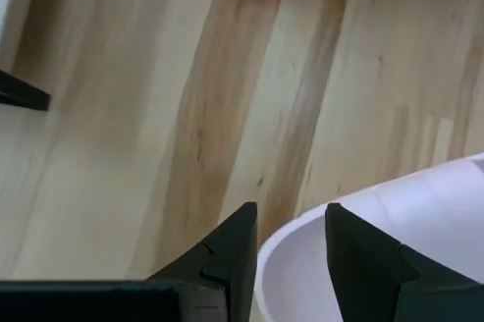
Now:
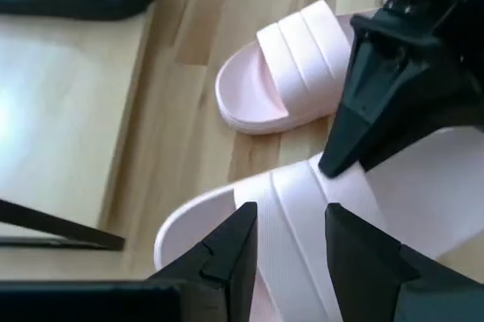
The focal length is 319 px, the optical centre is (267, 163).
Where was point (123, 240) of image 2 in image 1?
[47, 96]
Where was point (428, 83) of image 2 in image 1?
moved
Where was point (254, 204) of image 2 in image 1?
on the gripper
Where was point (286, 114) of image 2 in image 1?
out of view
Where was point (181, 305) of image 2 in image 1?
on the gripper
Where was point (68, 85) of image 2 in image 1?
out of view
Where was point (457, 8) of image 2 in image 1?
moved
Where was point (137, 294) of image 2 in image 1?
on the gripper
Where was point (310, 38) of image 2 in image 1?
out of view
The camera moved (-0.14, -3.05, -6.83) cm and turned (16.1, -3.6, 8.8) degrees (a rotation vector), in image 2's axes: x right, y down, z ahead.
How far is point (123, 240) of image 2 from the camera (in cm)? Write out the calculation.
Same point in image 1: (47, 96)
Lens distortion: small
With the camera's turn undone = (47, 96) rotated by (-16.1, 3.6, -8.8) degrees = (76, 219)
Shift in x = 76 - 123 = -47 px
Pixels from centre = 76 - 267 = -191 px
Depth = (focal length * move right - pixels from centre * move ahead) / shift = (319 * (-0.14) - (-191) * (-6.83)) / (-47) = (-44.66 - 1304.53) / (-47) = -1349.19 / (-47) = 28.7 cm
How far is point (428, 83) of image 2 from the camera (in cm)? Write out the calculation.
Same point in image 1: it moved, so can't triangulate
Depth: about 13.9 cm
